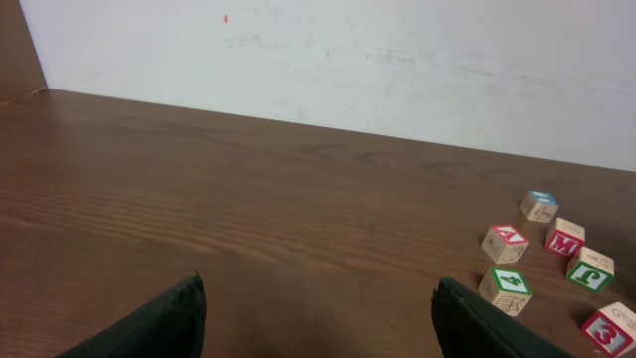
Q1. If this photo were printed and then turned round through a half circle, which side would the green-faced cube located at [590, 267] be on, left or right?
A1. left

Q2. Suppose a sheet of paper hides the photo's right half. Would most of the blue-faced cube located at [540, 204] be hidden?
A2. yes

Q3. To approach the blue-faced cube located at [540, 204] from its side facing toward the gripper, should you come in from the left or right, in the camera's view?
A3. left

